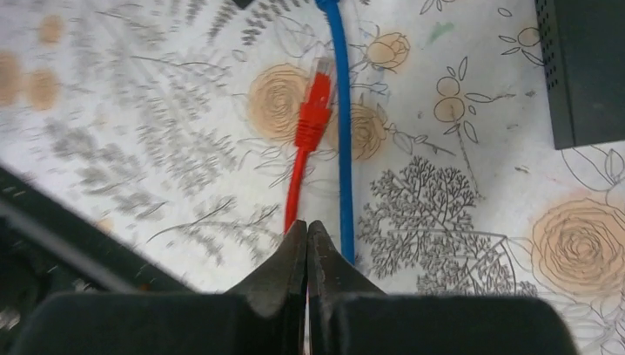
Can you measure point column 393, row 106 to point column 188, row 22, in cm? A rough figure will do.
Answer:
12 cm
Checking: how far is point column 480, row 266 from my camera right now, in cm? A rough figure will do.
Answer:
16 cm
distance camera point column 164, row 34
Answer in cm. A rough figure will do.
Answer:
21 cm
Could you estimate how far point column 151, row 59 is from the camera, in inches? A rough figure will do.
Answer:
9 in
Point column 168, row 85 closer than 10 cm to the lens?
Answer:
no
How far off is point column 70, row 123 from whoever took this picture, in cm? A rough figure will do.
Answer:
24 cm
